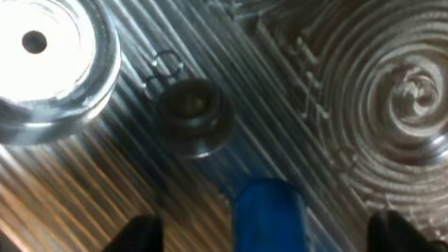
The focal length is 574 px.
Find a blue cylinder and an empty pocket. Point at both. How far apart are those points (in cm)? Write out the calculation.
Blue cylinder: at (269, 222), depth ≈ 12.2 cm
Empty pocket: at (415, 100), depth ≈ 13.8 cm
Offset in the image plane ≈ 4.4 cm
Depth offset = 13.8 − 12.2 = 1.6 cm
Distance = √(offset in the image plane² + depth offset²) = √(4.4² + 1.6²) = 4.7 cm
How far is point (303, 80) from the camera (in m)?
0.133
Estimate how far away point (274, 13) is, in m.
0.128
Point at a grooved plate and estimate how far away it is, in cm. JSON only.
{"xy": [67, 186], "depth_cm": 13.1}
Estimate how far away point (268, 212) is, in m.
0.125
